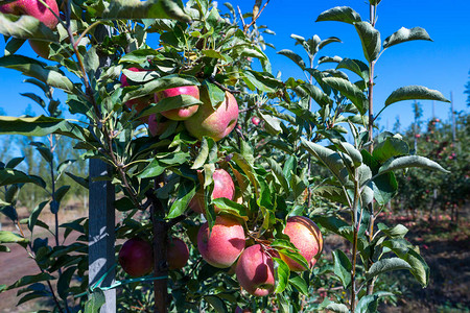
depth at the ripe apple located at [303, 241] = 597mm
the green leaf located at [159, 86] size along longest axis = 93mm
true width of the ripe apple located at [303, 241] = 81mm
